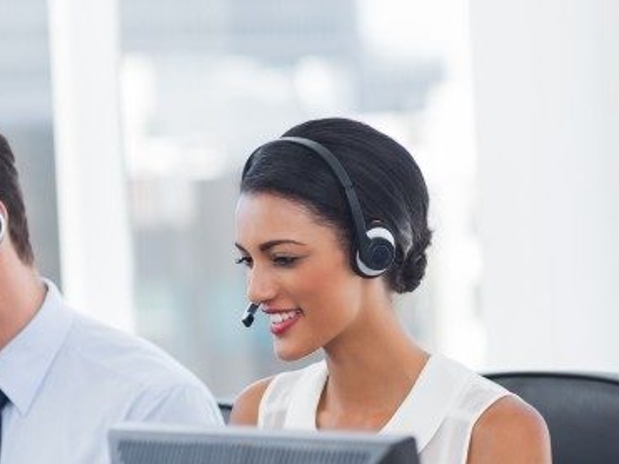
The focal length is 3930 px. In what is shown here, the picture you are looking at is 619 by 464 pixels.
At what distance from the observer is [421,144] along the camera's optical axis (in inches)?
308

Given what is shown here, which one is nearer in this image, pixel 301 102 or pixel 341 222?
pixel 341 222

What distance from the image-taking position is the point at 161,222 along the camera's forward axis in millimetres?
8806

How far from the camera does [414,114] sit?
7850 mm

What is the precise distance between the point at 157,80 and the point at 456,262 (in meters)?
1.34

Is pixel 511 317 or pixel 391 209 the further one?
pixel 511 317

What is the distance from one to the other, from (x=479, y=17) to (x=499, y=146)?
239 millimetres

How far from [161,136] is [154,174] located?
0.29 feet

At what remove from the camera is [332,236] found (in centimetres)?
466

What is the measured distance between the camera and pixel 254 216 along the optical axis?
472cm

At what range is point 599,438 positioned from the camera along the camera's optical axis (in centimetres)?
499

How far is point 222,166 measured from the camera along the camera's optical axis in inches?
343

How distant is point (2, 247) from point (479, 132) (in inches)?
73.3

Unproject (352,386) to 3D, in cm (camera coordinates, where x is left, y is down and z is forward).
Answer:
(-5, 19, 479)

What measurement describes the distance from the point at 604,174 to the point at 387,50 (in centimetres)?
98

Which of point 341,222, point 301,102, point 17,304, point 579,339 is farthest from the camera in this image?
point 301,102

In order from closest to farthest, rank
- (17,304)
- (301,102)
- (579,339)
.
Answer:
(17,304) → (579,339) → (301,102)

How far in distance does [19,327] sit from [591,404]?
936 mm

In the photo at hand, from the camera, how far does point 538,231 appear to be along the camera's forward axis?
716 cm

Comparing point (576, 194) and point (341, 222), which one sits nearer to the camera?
point (341, 222)

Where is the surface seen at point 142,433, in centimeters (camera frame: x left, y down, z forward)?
(15, 18, 360)

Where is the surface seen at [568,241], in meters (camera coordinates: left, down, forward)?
(-0.47, 0.02, 7.13)

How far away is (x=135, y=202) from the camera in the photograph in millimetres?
8811
